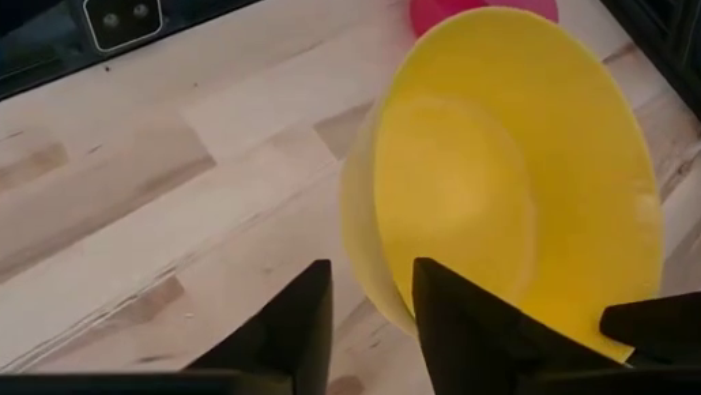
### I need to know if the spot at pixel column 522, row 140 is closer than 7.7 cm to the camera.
No.

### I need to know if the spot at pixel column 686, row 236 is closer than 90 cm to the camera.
Yes.

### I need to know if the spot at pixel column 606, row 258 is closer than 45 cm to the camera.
Yes.

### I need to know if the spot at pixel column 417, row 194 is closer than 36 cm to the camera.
Yes.

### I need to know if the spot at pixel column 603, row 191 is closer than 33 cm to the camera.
Yes.

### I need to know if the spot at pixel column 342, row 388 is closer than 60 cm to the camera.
Yes.

